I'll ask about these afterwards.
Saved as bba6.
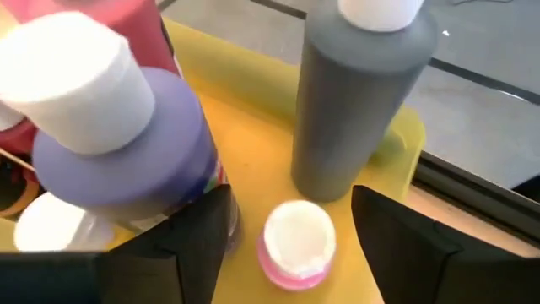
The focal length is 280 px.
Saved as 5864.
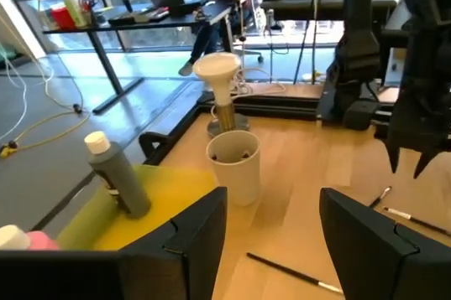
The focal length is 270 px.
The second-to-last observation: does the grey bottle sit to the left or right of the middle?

Right.

